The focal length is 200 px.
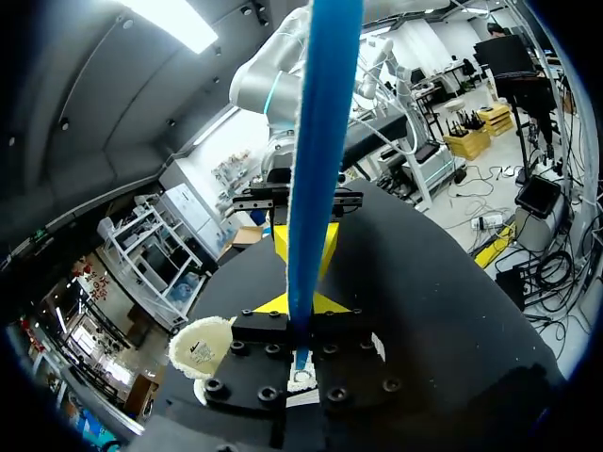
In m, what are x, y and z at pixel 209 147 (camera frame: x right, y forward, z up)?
(-2.364, 4.387, 1.861)

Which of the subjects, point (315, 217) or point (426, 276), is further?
point (426, 276)

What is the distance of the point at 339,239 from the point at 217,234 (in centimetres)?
426.0

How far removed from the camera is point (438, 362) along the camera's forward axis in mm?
107

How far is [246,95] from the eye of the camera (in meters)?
0.274

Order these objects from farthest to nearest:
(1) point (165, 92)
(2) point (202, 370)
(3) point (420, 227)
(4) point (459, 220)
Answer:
1. (1) point (165, 92)
2. (4) point (459, 220)
3. (3) point (420, 227)
4. (2) point (202, 370)

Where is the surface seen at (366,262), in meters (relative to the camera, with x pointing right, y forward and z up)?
(0.093, 0.281, -0.061)

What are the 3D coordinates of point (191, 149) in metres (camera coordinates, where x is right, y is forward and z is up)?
(-2.892, 4.340, 1.862)

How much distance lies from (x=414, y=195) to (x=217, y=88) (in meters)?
4.428

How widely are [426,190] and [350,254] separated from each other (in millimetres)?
1362

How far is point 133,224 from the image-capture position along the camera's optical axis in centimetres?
231.0

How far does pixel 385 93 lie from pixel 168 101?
398.3 centimetres

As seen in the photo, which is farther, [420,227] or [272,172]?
[420,227]

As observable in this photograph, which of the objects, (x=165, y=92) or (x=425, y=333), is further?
(x=165, y=92)

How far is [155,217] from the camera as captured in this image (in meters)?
2.997

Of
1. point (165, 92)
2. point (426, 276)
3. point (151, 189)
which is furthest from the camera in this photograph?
point (151, 189)

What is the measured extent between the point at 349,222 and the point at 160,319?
342.9 centimetres

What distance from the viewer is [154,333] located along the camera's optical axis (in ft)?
7.411

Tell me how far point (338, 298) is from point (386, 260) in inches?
3.35

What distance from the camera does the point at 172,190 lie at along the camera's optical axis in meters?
3.544

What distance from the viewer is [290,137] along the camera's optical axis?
0.292m

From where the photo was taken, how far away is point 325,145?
0.039 meters

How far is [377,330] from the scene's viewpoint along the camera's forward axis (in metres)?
0.179
